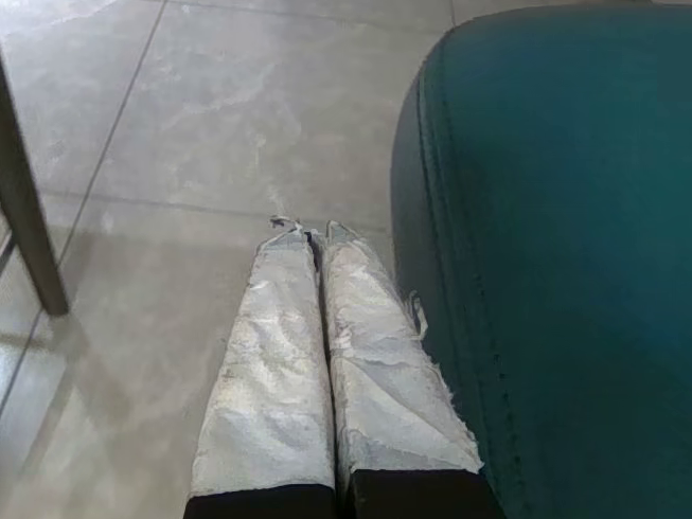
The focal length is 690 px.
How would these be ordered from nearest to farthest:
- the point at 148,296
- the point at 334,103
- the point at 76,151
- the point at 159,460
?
the point at 159,460
the point at 148,296
the point at 76,151
the point at 334,103

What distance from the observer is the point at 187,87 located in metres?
1.190

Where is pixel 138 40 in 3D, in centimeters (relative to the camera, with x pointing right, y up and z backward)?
(-39.3, 41.2, -126.6)

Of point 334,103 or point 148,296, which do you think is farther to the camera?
point 334,103

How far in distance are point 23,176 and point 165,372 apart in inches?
11.20

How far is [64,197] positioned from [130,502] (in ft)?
1.600

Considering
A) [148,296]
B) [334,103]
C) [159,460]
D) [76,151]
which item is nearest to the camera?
[159,460]

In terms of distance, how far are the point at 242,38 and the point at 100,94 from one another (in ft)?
1.017

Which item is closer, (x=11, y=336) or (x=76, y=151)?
(x=11, y=336)

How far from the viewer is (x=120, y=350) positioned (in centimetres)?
81.0

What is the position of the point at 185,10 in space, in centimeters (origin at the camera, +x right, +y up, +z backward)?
(-32.3, 49.8, -135.8)

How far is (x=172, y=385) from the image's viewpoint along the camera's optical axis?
31.10 inches

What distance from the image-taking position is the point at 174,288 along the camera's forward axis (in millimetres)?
889

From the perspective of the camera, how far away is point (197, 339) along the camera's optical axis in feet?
2.755

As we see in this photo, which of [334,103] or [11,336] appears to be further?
[334,103]

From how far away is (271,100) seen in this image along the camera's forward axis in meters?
1.196

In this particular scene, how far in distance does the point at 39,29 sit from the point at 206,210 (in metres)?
0.584

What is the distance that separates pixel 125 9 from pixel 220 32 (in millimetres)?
206

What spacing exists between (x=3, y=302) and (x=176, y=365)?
0.246 meters

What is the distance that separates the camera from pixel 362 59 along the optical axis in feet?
4.322

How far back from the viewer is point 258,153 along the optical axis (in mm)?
1095

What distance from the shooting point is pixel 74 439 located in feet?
2.378

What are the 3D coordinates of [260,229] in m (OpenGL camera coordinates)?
(-0.126, 0.043, -0.979)
